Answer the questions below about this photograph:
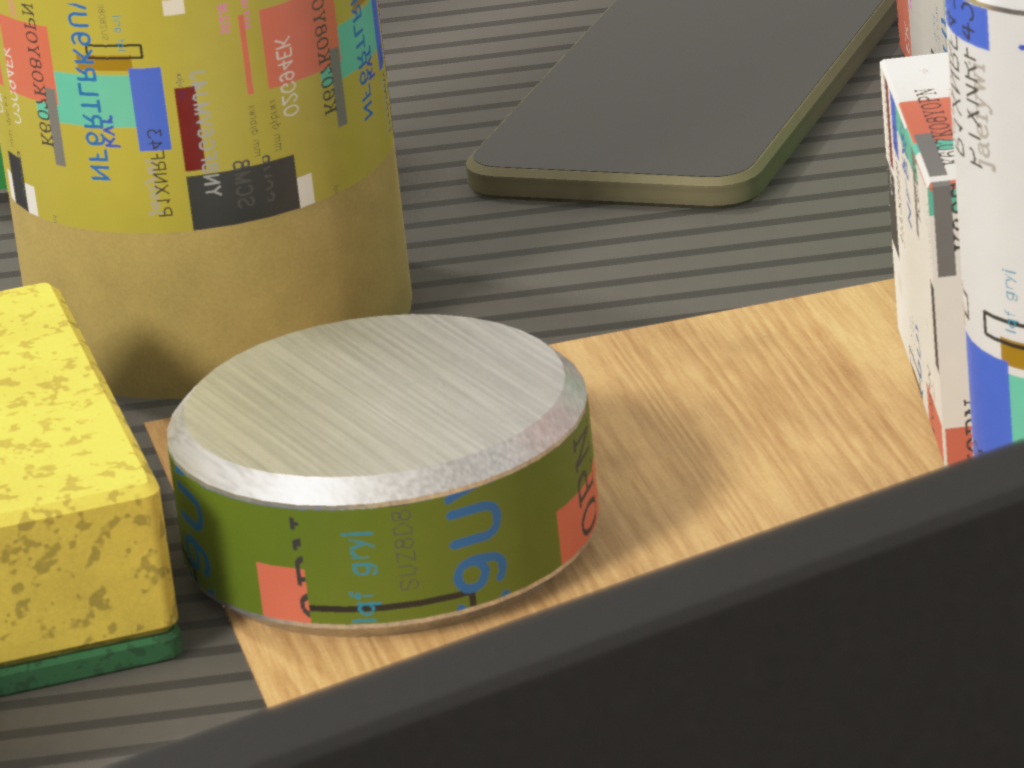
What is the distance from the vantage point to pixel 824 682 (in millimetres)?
478

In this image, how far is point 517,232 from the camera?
107.9 cm

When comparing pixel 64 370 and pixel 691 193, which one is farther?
pixel 691 193

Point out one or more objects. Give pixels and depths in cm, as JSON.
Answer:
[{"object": "can", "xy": [384, 475], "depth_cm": 88.3}]

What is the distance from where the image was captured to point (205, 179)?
98.9cm

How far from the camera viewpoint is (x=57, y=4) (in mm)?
978

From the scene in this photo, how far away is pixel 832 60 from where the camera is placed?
1.139 m

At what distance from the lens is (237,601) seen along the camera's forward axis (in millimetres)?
903

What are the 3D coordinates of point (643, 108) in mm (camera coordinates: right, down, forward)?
(32, -68, 1122)

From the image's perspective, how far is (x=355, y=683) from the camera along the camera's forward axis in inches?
17.65

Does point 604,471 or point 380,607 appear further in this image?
point 604,471

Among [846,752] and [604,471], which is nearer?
[846,752]

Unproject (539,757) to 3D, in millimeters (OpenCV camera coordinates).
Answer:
(3, 38, 460)

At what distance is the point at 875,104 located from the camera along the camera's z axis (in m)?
1.131

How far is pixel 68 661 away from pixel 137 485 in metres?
0.038

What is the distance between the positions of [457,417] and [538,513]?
25 millimetres

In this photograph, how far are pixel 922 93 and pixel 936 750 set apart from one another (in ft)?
1.552
